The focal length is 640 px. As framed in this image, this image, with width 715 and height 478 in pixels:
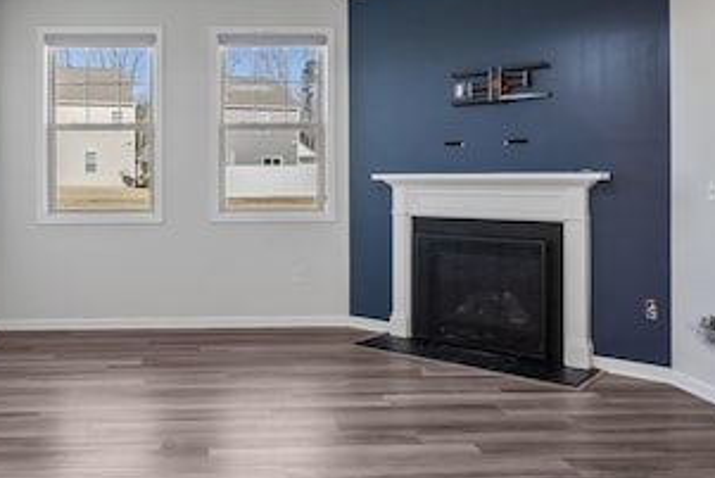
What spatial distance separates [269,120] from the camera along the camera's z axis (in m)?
5.05

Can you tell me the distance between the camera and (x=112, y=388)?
11.5 ft

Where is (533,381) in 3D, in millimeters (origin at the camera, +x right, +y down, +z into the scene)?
(946, 792, 4071)

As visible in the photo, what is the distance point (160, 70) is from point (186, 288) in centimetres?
173

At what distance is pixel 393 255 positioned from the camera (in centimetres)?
498

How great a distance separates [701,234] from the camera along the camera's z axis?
3949mm

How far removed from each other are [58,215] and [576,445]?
3.75m

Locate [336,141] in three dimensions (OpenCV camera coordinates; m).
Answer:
(-0.21, -0.79, 5.10)

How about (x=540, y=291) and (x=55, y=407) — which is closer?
(x=55, y=407)

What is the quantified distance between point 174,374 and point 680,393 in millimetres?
2825

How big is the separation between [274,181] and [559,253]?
6.91 ft

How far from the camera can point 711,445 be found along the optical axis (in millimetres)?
3288

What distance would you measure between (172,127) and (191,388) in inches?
85.9

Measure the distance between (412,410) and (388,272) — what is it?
171 centimetres

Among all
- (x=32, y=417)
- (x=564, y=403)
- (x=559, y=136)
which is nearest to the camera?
(x=32, y=417)

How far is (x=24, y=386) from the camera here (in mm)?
3459

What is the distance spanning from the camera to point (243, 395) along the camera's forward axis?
3499 millimetres

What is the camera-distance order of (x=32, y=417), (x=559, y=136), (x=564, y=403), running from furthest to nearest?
(x=559, y=136) > (x=564, y=403) > (x=32, y=417)

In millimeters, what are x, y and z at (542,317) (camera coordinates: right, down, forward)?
(1110, 468, 4473)

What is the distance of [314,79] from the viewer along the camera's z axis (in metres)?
5.10

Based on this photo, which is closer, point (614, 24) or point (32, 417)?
point (32, 417)

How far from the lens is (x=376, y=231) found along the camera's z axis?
508 cm

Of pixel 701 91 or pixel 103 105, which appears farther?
pixel 103 105
